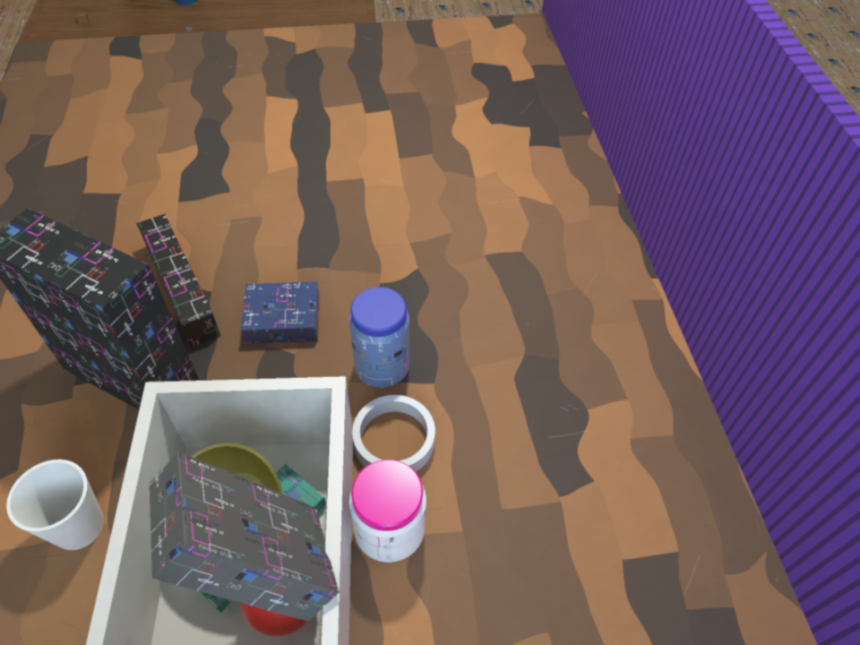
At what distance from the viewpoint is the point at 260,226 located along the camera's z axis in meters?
1.021

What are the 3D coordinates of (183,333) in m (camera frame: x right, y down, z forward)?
(-0.312, 0.014, 0.904)

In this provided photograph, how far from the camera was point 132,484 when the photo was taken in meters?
0.653

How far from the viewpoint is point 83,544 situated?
73.1 centimetres

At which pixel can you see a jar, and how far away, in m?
(388, 510), 0.669 m

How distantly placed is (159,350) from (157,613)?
0.857 feet

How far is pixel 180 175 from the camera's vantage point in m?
1.082

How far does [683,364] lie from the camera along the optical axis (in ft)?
2.924

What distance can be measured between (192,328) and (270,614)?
373 millimetres

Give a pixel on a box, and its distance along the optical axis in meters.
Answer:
(178, 280), 0.895 meters

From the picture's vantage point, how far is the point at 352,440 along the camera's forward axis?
0.809 m

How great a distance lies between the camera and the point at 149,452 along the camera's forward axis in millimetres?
687

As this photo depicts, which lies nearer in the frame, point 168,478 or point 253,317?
point 168,478

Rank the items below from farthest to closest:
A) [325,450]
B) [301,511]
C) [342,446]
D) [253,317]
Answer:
[253,317]
[325,450]
[342,446]
[301,511]

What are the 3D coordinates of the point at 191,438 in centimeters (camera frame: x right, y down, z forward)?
(-26.4, 12.8, 78.9)

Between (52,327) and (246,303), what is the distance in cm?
22.0

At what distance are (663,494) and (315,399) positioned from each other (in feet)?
1.289

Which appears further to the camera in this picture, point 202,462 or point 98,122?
point 98,122

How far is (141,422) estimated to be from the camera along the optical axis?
69.2 centimetres
